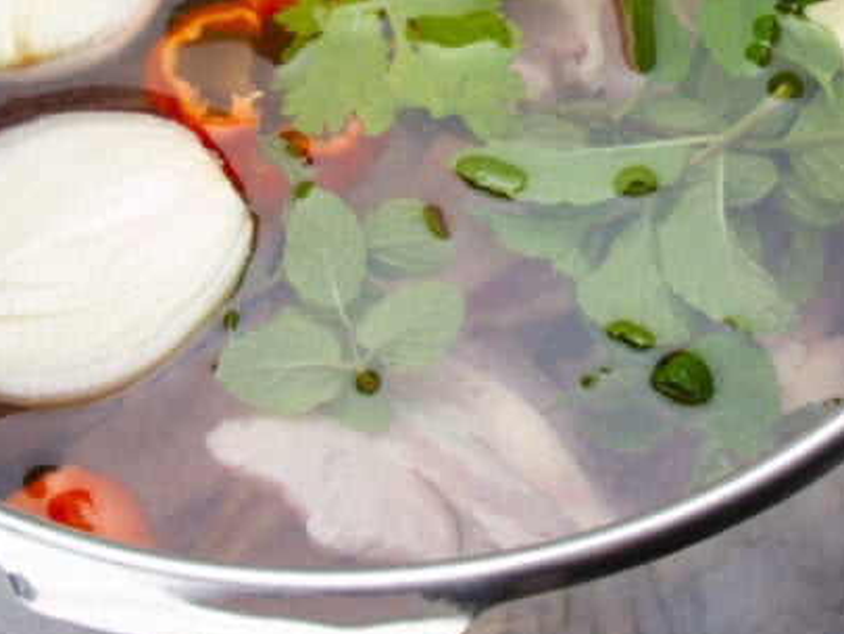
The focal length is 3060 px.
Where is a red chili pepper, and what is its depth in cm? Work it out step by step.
Location: (84, 503)
Edge pixels: (23, 482), (155, 532)
Apparent size = sqrt((155 - 23)**2 + (532 - 482)**2) = 141 px
Physical size ~ 2.3 cm
Depth = focal length * physical size / apparent size = 3060 * 2.3 / 141 = 49.9 cm
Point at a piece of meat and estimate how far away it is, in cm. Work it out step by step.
Location: (424, 472)
Edge pixels: (211, 453), (594, 484)
Apparent size = sqrt((594 - 211)**2 + (484 - 453)**2) = 384 px
Physical size ~ 6.3 cm
Depth = focal length * physical size / apparent size = 3060 * 6.3 / 384 = 50.2 cm
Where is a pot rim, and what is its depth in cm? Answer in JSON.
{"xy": [474, 582], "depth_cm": 42.1}
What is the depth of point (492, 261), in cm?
52.1
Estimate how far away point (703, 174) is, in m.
0.526
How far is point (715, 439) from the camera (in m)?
0.502
